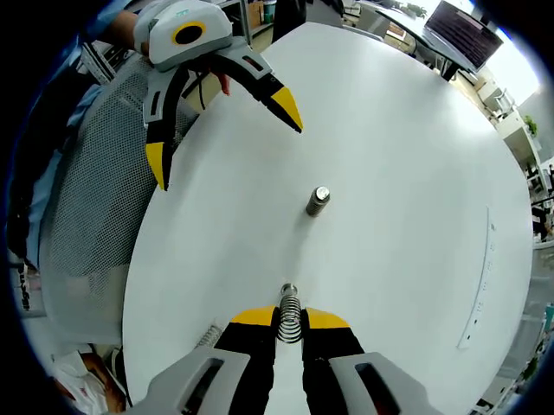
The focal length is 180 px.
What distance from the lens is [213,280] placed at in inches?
7.53

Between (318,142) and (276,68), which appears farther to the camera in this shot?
(276,68)

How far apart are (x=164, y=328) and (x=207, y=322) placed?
75 millimetres

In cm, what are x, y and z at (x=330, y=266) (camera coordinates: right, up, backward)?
(4.9, -5.1, -19.4)

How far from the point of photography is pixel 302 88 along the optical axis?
241 millimetres

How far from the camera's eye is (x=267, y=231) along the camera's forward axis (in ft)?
0.66

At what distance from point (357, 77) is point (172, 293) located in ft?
1.52

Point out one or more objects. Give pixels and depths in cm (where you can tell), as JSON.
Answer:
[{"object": "mesh chair", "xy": [95, 173]}, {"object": "spring", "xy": [289, 316], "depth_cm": 9.8}]

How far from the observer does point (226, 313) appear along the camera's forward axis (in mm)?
184

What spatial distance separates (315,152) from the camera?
0.22m

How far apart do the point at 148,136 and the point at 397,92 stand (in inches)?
16.22

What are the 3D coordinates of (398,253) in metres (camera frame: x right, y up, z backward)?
(0.140, -0.041, -0.195)

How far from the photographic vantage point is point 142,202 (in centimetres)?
22.9

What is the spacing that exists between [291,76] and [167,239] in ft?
1.06

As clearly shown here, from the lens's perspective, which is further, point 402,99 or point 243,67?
point 402,99

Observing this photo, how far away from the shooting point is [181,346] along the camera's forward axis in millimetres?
174

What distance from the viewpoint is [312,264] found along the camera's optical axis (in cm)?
19.4

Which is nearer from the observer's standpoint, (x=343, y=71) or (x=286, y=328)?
(x=286, y=328)
